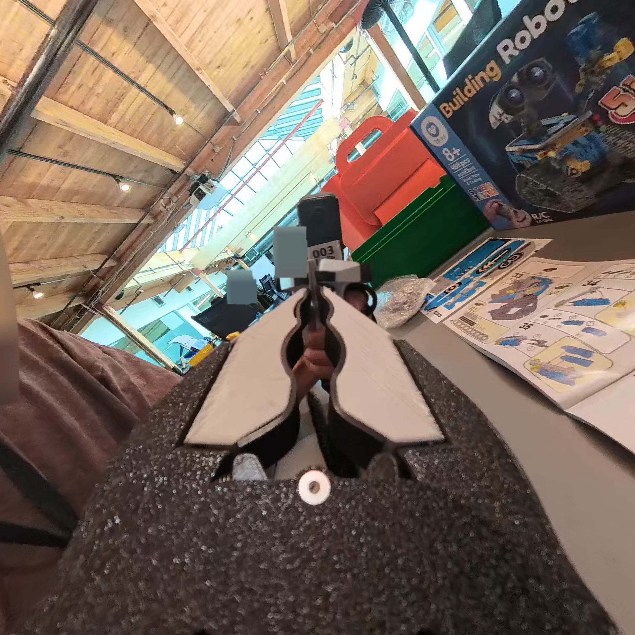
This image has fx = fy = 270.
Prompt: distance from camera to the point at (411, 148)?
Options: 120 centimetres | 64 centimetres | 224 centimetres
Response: 64 centimetres

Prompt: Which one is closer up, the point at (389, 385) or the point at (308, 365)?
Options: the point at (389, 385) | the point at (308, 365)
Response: the point at (389, 385)

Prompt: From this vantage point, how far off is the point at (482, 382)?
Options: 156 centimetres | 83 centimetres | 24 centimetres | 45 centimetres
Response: 24 centimetres

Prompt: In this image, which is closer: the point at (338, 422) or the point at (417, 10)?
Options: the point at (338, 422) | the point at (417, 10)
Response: the point at (338, 422)

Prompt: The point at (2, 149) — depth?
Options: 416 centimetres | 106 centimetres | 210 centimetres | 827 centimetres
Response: 210 centimetres

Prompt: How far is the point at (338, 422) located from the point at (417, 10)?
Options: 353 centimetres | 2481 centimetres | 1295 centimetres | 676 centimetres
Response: 676 centimetres

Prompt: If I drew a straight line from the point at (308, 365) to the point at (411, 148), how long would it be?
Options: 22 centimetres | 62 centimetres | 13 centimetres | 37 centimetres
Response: 62 centimetres

